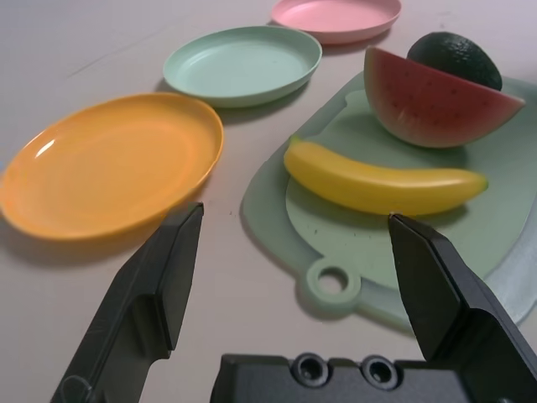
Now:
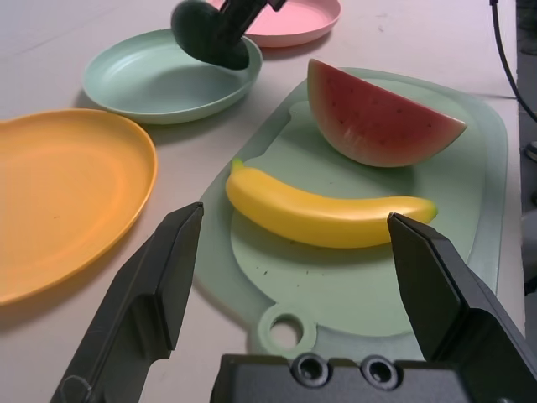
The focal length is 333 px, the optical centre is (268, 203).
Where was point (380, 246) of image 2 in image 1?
[426, 215]
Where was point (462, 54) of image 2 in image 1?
[533, 46]
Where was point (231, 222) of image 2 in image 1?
[286, 189]
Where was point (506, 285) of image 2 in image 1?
out of view
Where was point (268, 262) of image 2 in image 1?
[318, 223]
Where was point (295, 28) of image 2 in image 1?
[356, 26]
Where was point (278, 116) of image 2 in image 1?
[335, 102]
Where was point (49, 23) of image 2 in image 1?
[135, 27]
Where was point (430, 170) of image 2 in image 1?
[485, 154]
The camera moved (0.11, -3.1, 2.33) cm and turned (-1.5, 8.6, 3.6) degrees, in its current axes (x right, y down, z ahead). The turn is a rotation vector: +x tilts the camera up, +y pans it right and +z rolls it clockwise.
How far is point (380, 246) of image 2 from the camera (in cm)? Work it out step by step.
Same point in image 1: (426, 215)
Lens distortion: small
Without the rotation = (426, 215) rotated by (1.5, -8.6, -3.6) degrees = (369, 198)
Parallax in y = 198 - 246 = -48 px
Pixels from centre = 198 - 203 = -5 px
Depth = (focal length * move down - pixels from centre * move ahead) / parallax = (333 * (-3.1) - (-5) * 2.33) / (-48) = (-1032.3 - (-11.65)) / (-48) = -1020.65 / (-48) = 21.3 cm
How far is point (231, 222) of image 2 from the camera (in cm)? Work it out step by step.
Same point in image 1: (286, 189)
Lens distortion: small
Without the rotation = (286, 189) rotated by (1.5, -8.6, -3.6) degrees = (235, 181)
Parallax in y = 181 - 222 = -41 px
Pixels from centre = 181 - 203 = -22 px
Depth = (focal length * move down - pixels from centre * move ahead) / parallax = (333 * (-3.1) - (-22) * 2.33) / (-41) = (-1032.3 - (-51.26)) / (-41) = -981.04 / (-41) = 23.9 cm
